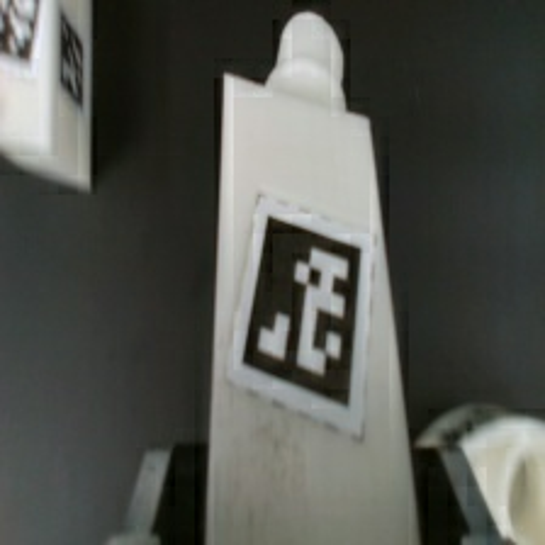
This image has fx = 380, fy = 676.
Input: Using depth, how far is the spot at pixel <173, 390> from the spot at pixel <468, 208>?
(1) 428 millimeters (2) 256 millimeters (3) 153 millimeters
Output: 3
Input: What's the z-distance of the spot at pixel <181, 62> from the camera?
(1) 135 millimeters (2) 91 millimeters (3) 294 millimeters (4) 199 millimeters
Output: 4
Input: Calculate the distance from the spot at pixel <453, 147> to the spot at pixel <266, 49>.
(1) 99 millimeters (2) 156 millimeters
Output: 1
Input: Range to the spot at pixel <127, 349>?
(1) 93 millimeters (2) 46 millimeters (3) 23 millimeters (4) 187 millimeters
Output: 4
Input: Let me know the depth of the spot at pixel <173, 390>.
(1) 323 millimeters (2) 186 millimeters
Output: 2
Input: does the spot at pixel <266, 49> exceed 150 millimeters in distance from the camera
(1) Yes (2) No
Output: 1
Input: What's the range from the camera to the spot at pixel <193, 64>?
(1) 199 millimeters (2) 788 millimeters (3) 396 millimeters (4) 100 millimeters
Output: 1
